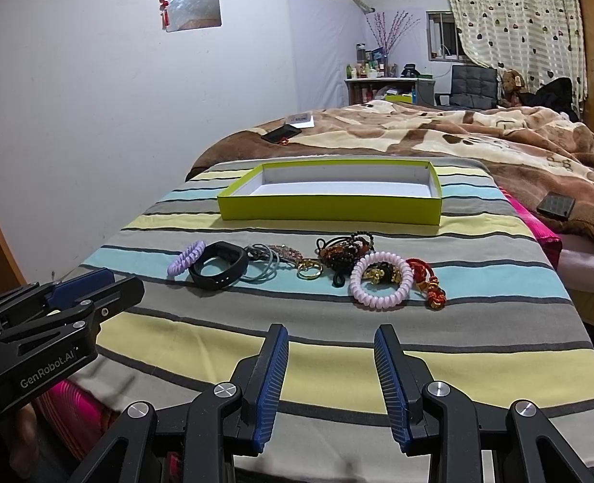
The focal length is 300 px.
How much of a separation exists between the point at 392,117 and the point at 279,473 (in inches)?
51.77

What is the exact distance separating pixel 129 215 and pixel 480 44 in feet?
9.767

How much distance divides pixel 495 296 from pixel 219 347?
0.215 m

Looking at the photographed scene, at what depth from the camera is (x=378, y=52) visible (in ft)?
8.241

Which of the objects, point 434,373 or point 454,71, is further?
point 454,71

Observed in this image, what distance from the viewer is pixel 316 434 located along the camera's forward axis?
134mm

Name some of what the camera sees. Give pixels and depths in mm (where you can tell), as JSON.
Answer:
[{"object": "pink coil bracelet", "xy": [382, 285]}, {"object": "red knotted charm", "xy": [430, 285], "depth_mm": 210}]

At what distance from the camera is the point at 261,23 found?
1703 millimetres

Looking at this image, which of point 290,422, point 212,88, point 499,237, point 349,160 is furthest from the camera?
point 212,88

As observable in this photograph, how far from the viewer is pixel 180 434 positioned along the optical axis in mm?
63

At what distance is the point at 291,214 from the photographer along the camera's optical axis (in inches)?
14.11

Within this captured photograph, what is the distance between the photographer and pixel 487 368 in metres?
0.144

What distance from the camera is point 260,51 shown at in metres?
1.793

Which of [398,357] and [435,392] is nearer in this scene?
[435,392]

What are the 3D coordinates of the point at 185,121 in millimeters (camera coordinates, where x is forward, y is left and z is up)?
(1596, 683, 720)

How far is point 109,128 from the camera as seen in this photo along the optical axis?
1.272 metres

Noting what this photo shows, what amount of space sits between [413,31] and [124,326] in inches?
124.91

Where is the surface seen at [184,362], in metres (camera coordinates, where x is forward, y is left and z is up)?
(0.189, 0.082, -0.084)
